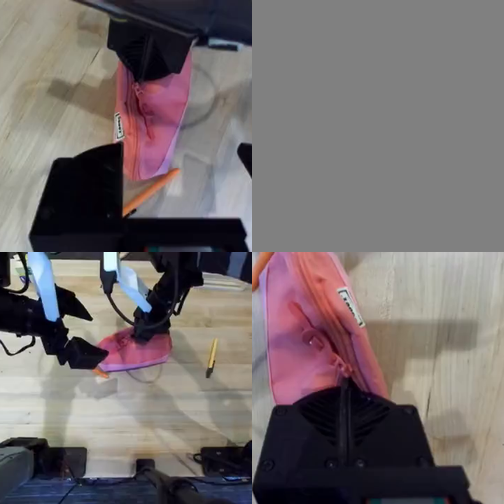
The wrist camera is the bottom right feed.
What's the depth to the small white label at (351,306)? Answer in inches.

Approximately 7.2 in.

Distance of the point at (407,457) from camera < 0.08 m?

No.

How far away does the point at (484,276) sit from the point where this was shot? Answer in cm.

Depth: 25.1 cm.

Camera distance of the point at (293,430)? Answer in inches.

It's roughly 5.7 in from the lens.

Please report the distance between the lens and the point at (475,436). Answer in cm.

Approximately 28.7 cm.

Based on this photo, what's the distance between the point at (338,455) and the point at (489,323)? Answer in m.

Best guess: 0.202 m.

